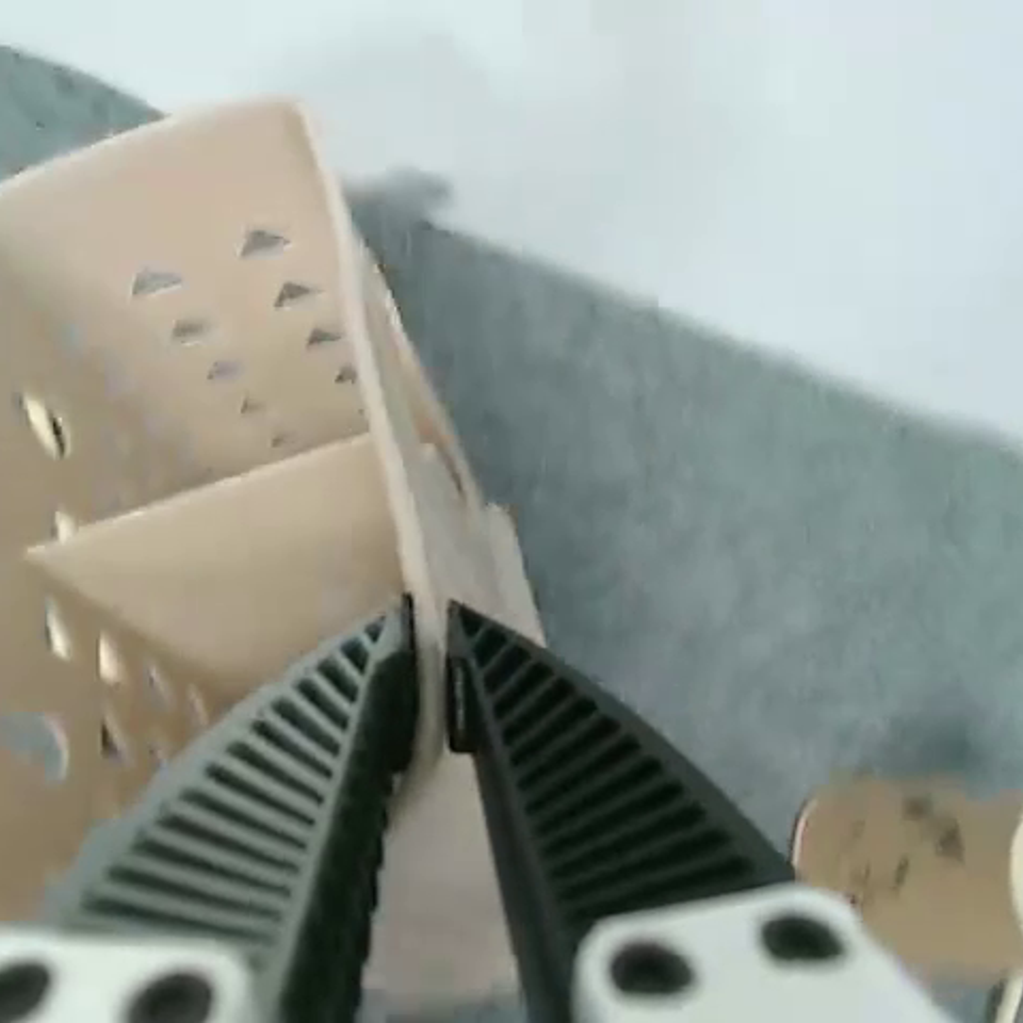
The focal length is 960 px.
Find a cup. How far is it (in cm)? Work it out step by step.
Pixel: (970, 864)
Edges: (957, 982), (974, 793)
Apparent span = √((974 - 957)² + (982 - 793)²) = 190 px
Real span ≈ 5.7 cm
Depth = focal length × real span / apparent span = 960 × 5.7 / 190 = 28.8 cm
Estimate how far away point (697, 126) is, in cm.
31.9
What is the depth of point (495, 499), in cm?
34.8
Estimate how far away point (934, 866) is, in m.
0.297
